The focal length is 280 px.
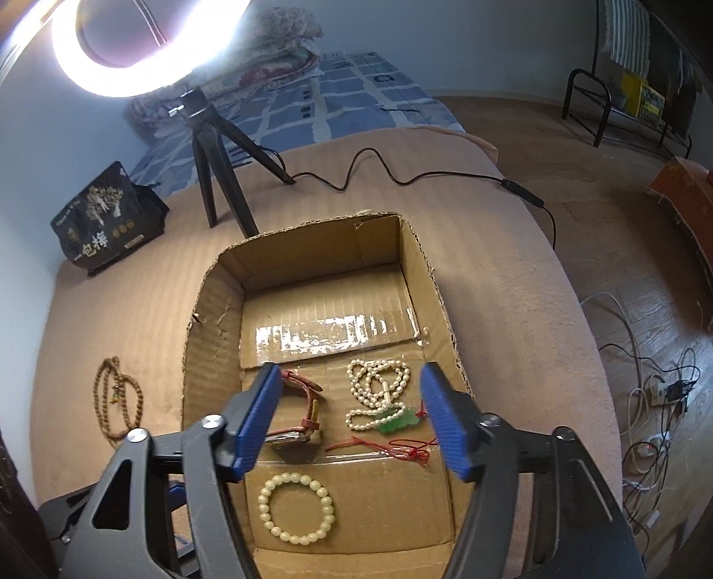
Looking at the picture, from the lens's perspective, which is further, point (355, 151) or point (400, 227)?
point (355, 151)

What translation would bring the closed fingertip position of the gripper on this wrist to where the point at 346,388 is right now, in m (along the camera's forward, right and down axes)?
(0.069, -0.005, 0.033)

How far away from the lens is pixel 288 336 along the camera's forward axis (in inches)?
8.87

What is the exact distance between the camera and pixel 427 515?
0.449 ft

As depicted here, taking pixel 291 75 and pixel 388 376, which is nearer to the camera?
pixel 388 376

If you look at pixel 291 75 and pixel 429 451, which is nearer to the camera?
pixel 429 451

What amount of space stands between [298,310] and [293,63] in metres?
0.923

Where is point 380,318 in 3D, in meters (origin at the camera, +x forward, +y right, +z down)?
(0.220, 0.023, 0.018)

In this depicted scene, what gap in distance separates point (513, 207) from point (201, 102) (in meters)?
0.363

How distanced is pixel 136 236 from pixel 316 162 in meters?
0.320

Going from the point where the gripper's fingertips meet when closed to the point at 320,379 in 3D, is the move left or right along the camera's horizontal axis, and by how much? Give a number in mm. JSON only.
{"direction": "left", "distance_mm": 25}

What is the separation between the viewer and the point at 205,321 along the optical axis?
195mm

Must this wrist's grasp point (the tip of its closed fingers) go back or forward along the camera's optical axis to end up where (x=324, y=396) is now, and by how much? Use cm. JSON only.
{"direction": "forward", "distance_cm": 6.8}

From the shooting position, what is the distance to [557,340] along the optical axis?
191mm

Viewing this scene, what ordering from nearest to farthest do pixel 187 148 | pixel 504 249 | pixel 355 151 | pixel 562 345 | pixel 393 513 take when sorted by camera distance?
pixel 393 513 < pixel 562 345 < pixel 504 249 < pixel 355 151 < pixel 187 148

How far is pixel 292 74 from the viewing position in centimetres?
70.3

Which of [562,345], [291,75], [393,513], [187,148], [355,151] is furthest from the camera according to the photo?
[291,75]

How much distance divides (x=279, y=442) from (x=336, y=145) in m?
0.403

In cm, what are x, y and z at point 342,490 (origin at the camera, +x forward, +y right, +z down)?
(15.8, -0.6, 13.7)

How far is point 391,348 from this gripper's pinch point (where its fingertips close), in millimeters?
84

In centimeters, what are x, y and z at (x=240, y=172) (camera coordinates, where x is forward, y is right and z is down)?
(40.0, -18.5, -20.7)

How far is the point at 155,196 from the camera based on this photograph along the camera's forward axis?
1.166 ft

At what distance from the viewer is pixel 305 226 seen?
0.206 m

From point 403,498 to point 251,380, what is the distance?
152 millimetres

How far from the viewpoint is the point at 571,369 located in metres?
0.175

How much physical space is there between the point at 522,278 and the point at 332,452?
8.90 inches

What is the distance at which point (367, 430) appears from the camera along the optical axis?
0.179m
